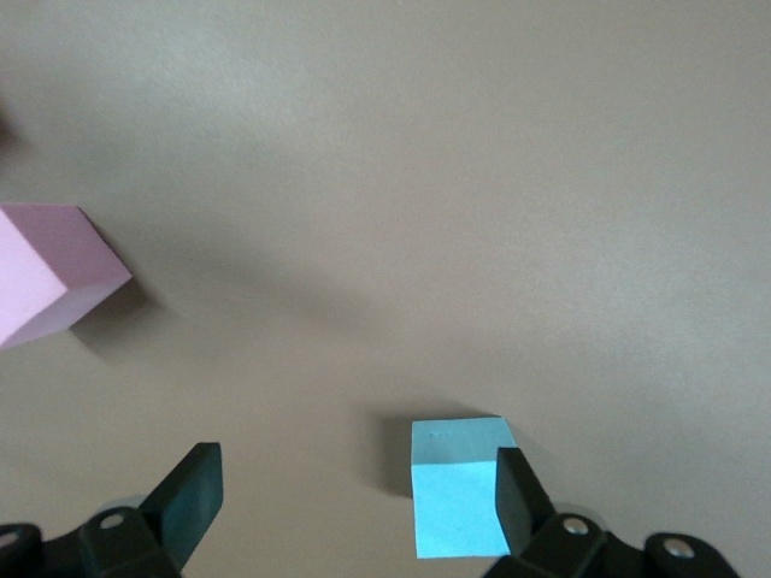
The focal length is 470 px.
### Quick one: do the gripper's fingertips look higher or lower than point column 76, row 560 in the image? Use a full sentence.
The gripper's fingertips are higher in the image.

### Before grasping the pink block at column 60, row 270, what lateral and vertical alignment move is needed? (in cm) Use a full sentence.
Along its own axes, the gripper should go toward the pink block at column 60, row 270 by 17.3 cm left and 6.7 cm up.

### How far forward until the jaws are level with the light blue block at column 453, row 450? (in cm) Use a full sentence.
The remaining forward travel before the fingers are even with the light blue block at column 453, row 450 is 10.1 cm.

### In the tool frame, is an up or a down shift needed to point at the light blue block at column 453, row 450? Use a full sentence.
In the gripper's own frame, the vertical direction toward the light blue block at column 453, row 450 is down.

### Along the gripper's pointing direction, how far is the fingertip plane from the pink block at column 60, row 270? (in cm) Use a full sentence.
Counting only the direction the gripper points, the pink block at column 60, row 270 is ahead of the jaw tips by 10.0 cm.

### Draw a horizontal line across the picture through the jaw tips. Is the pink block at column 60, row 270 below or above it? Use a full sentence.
In the picture, the pink block at column 60, row 270 is above the jaw tips.

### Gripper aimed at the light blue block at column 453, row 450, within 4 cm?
no

